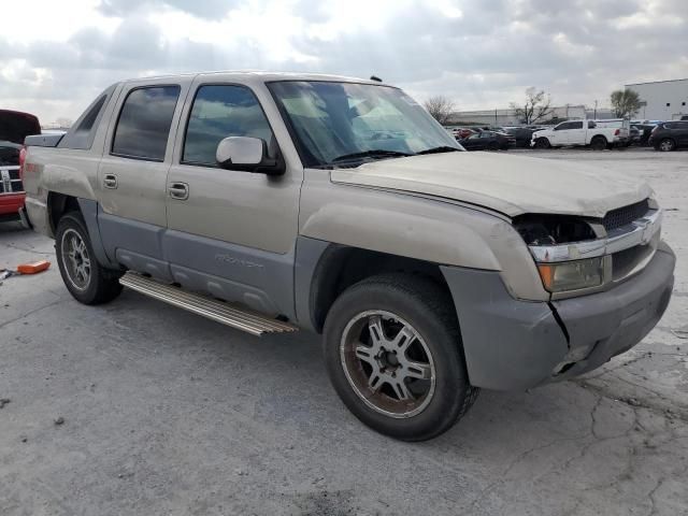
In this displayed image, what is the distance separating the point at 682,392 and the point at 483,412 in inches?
48.2

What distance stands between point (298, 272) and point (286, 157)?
2.10ft

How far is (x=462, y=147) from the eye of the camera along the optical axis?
412cm

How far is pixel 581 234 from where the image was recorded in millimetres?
2596

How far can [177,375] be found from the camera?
379 cm

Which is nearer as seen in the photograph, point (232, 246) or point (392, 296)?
point (392, 296)

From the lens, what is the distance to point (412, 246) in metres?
2.67

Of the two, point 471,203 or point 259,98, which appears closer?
point 471,203

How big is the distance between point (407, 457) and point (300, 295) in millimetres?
1013

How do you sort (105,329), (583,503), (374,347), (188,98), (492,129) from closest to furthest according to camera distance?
1. (583,503)
2. (374,347)
3. (188,98)
4. (105,329)
5. (492,129)

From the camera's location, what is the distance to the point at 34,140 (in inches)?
212

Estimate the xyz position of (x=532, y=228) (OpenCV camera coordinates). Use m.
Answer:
(0.81, -0.13, 2.52)

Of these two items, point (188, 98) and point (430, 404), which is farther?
point (188, 98)

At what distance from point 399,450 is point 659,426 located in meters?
1.42

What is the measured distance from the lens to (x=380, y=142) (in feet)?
11.6

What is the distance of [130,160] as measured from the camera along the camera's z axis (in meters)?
4.29

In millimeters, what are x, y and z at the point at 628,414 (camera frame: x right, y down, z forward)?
(1579, 869, 3256)

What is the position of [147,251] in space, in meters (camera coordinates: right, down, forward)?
(-1.40, -0.05, 4.19)

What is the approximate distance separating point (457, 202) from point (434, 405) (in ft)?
3.16

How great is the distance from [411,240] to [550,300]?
65cm

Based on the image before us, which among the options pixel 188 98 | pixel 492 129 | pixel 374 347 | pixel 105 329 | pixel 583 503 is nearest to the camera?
pixel 583 503

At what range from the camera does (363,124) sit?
11.8 ft

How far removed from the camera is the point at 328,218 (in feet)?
9.81
